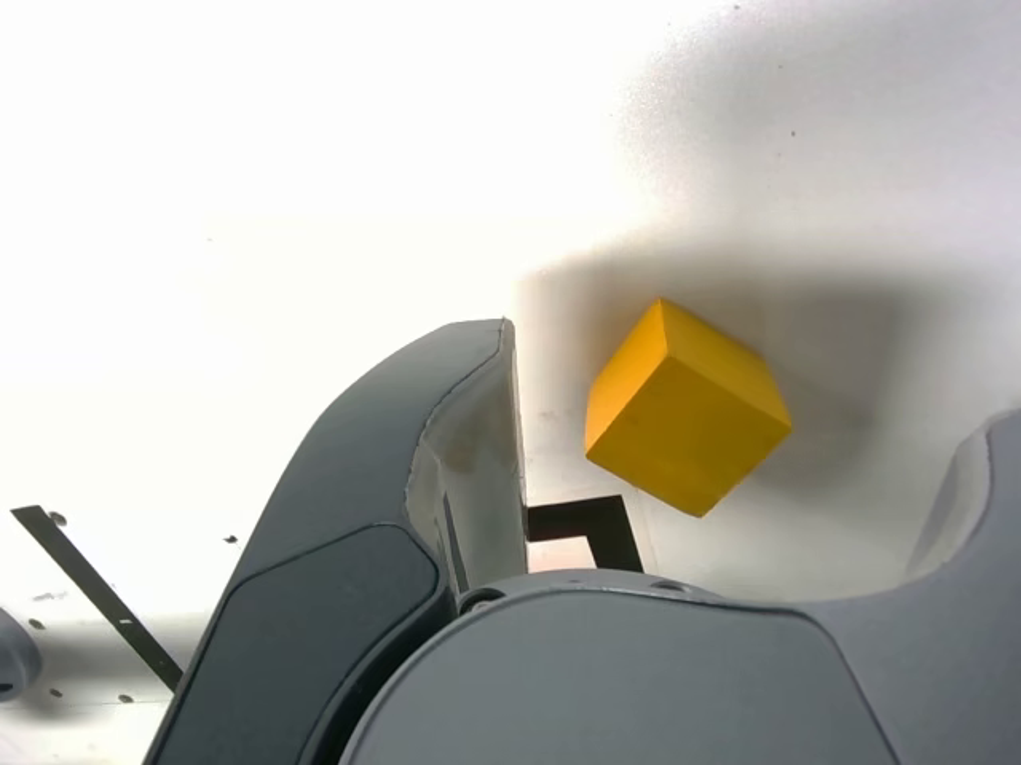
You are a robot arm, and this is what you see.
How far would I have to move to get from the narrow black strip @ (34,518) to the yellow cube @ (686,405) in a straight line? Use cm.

31.3

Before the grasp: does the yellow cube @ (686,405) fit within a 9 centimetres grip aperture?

Yes.

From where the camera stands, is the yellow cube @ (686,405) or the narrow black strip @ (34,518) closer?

yellow cube

